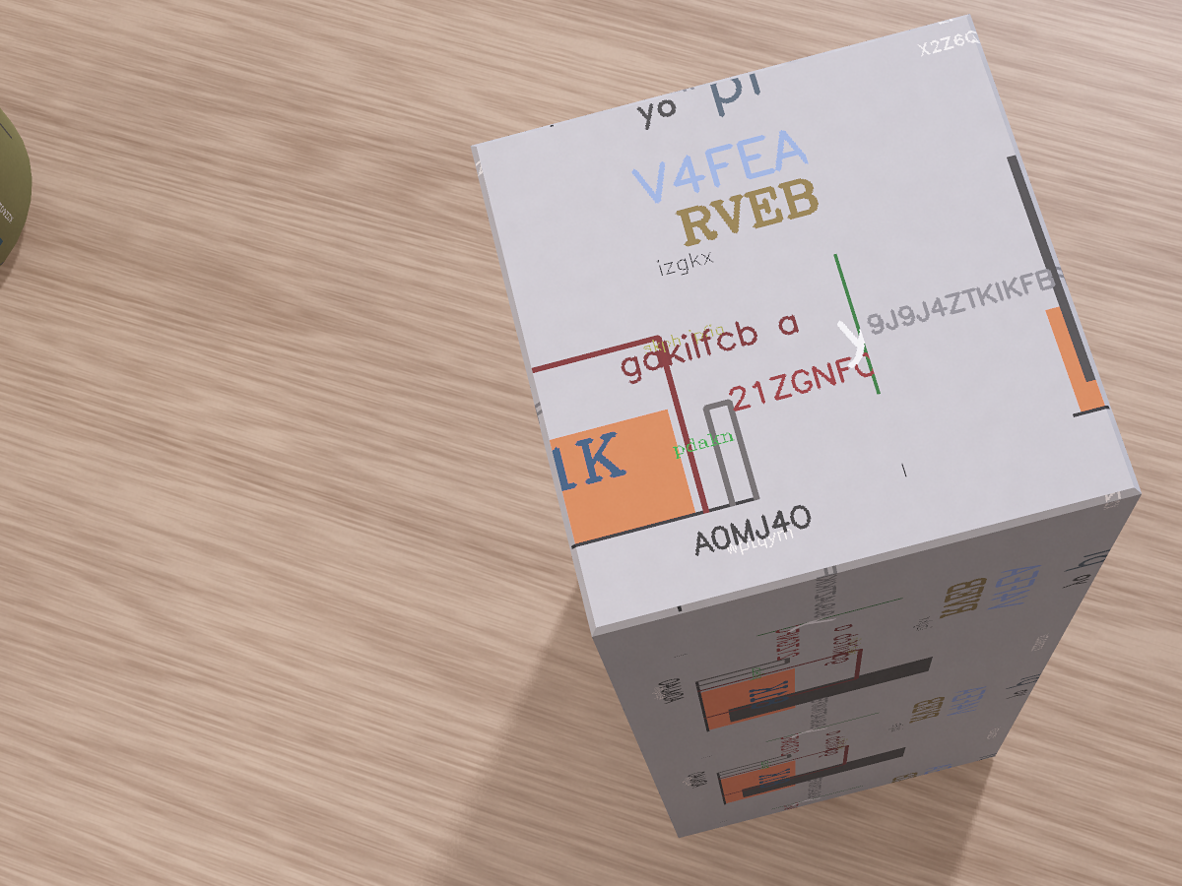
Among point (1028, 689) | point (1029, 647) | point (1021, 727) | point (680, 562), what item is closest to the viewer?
point (680, 562)

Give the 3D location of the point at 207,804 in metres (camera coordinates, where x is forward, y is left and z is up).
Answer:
(0.424, 0.084, -0.079)

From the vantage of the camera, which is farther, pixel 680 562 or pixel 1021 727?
pixel 1021 727

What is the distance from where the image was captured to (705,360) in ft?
0.808

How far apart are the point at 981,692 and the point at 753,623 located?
100 mm

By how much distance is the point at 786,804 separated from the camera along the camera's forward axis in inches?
15.89

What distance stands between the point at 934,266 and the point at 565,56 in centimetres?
24.5

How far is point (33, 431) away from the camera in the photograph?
45.7 cm

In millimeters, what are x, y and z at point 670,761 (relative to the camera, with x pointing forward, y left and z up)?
(327, -13, -53)

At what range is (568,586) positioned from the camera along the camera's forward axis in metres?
0.432

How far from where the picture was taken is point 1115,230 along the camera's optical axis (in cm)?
44.7

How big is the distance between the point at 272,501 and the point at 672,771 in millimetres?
147

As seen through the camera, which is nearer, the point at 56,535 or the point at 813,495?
the point at 813,495

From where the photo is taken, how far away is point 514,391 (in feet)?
1.472

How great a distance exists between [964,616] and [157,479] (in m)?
0.233

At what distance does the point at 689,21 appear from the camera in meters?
0.476

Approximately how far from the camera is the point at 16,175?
462 mm

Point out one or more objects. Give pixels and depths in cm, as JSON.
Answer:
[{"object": "box", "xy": [810, 415], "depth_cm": 24.3}]
